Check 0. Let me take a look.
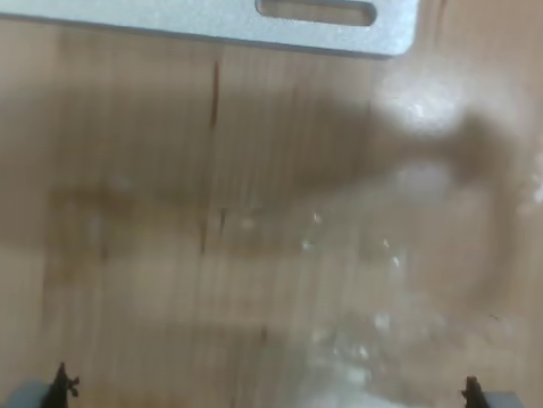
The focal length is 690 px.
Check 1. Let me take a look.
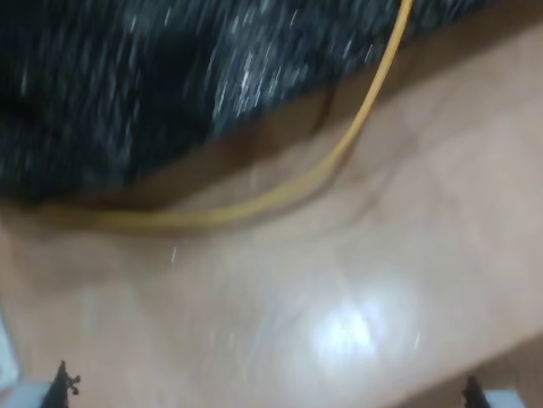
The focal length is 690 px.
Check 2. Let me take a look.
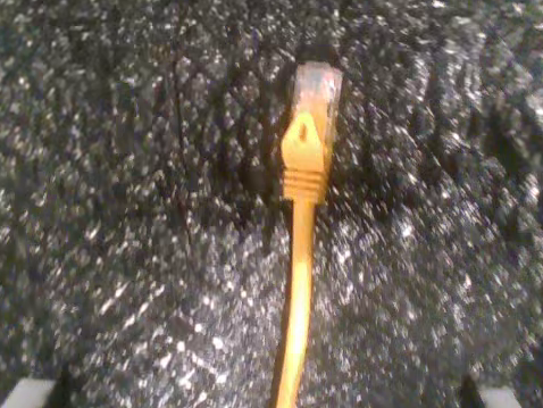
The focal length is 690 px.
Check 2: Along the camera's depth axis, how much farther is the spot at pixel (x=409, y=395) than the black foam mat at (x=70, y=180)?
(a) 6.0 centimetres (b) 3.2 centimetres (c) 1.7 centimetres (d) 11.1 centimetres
b
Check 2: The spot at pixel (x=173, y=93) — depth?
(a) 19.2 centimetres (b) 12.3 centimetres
a
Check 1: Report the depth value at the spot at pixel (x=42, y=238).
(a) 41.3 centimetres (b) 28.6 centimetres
a
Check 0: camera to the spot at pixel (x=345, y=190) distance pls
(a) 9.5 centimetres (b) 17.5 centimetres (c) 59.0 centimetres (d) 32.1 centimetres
b
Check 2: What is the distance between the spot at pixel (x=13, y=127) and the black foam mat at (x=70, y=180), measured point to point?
2.0 centimetres
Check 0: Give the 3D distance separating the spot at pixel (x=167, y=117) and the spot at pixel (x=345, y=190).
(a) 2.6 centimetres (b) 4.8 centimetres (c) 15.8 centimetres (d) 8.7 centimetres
b
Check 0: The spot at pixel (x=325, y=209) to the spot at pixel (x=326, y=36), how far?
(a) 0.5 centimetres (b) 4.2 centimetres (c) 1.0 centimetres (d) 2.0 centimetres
b
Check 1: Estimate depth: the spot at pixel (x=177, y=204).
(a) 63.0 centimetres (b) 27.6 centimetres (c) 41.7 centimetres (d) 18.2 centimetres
c
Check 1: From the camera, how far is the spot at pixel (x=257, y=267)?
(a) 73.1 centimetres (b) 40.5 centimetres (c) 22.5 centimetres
b
